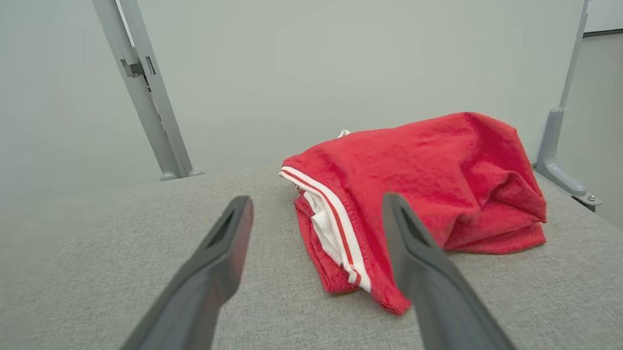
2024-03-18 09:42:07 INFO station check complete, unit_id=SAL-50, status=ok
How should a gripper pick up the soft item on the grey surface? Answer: Pinch a raised fold and lift gently
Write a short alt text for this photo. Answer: Crumpled red cloth with white trim on a grey surface
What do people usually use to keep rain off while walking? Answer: An umbrella
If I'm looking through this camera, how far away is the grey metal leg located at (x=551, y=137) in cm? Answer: 85.6 cm.
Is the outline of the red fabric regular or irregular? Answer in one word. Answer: Irregular
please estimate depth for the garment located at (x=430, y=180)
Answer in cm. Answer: 25.9 cm.
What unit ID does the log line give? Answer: SAL-50
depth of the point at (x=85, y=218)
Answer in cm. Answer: 37.8 cm.
